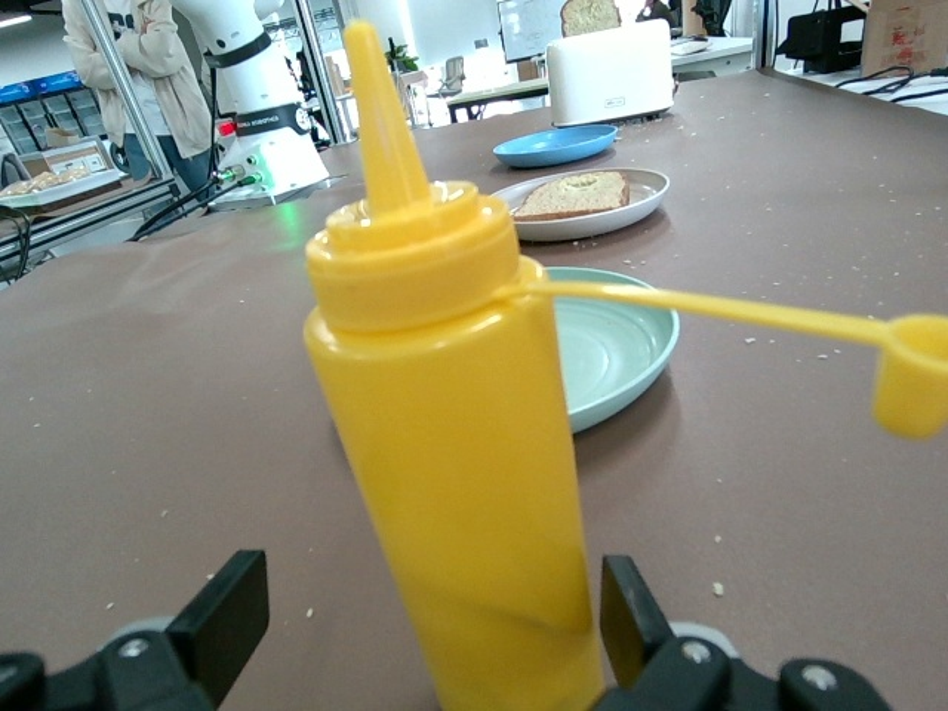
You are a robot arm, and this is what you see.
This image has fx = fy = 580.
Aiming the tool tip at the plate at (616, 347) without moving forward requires 3.7 inches right and 1.8 inches up.
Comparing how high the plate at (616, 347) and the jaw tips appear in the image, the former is higher.
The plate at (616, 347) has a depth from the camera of 13.2 inches.
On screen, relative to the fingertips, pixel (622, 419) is higher.
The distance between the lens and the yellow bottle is 3.5 inches.
